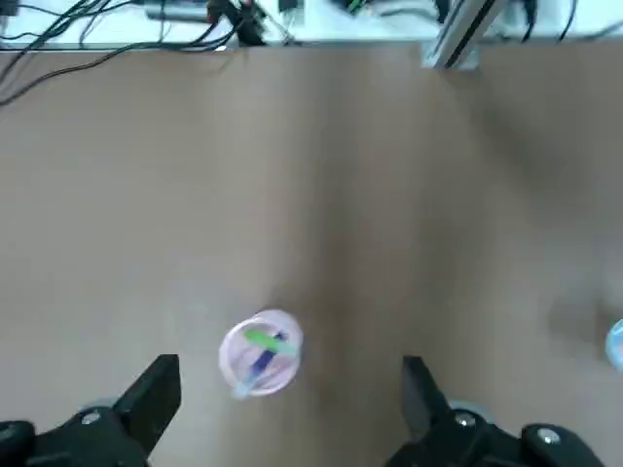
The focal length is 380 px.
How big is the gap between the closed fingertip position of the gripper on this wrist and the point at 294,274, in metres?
0.389

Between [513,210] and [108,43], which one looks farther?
[108,43]

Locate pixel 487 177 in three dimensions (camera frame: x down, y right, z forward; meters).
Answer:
(-0.088, 0.248, 0.536)

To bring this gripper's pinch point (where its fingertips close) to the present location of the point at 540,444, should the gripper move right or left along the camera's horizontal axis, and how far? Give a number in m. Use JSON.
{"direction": "right", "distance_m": 0.061}

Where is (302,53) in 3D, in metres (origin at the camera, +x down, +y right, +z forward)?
(-0.275, -0.016, 0.556)

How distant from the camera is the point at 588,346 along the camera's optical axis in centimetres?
52.1

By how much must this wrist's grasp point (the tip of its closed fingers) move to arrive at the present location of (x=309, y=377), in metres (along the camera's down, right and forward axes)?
(0.147, 0.002, 0.383)

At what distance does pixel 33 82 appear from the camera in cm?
57.3

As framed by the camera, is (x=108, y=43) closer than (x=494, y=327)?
No

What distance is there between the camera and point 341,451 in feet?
1.746

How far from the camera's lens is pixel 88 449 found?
0.265 ft

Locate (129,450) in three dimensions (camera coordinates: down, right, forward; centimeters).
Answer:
(4.4, -3.8, 7.7)

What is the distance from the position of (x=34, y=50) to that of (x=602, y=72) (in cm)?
84.1

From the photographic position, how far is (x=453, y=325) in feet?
1.744

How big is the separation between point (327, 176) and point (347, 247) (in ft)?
0.349

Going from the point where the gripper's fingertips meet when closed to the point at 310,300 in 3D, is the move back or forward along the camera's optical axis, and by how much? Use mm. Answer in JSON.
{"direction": "forward", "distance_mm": 387}

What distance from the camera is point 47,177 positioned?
565 millimetres

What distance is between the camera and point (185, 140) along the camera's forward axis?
1.830 feet

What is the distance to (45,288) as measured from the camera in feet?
1.832

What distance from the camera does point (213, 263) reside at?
21.68 inches

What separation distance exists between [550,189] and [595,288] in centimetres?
15.2

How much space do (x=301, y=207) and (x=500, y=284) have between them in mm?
303

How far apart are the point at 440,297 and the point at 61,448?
50.7 cm

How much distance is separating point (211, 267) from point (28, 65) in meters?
0.421
